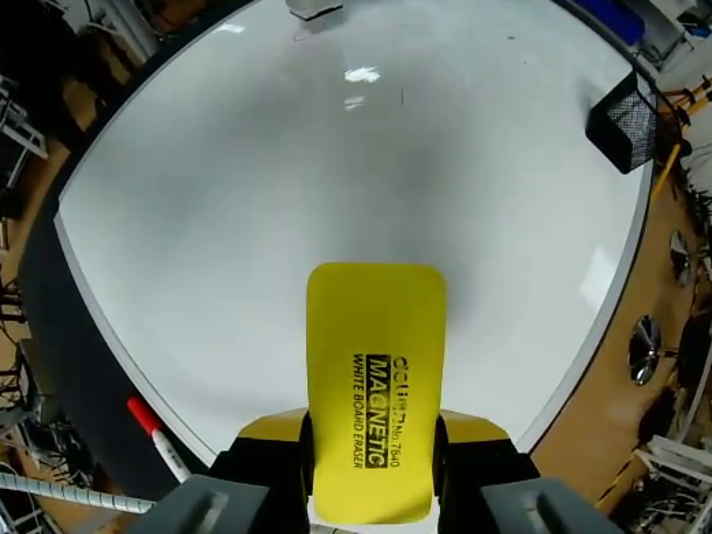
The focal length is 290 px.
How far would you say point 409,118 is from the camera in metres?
0.22

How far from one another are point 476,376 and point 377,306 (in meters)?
0.14

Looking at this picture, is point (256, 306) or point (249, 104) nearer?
point (256, 306)

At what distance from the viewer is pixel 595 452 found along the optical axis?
16.9cm

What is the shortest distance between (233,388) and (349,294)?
0.15m

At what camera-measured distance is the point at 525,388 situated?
0.587 ft

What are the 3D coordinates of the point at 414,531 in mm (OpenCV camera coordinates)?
(45, 217, 158)

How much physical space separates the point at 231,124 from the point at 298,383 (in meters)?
0.23

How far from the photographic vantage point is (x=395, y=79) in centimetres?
22.8

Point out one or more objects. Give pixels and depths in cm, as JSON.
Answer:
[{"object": "yellow eraser", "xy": [375, 338], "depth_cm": 9.0}]

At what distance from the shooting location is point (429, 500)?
0.08 meters

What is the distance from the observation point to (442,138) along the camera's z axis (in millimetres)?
215

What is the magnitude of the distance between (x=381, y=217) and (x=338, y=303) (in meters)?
0.12

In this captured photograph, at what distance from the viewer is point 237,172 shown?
0.21 meters

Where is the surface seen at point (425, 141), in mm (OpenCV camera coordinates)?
(55, -103, 215)

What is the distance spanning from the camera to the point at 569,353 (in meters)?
0.18

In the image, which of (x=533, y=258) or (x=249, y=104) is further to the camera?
(x=249, y=104)
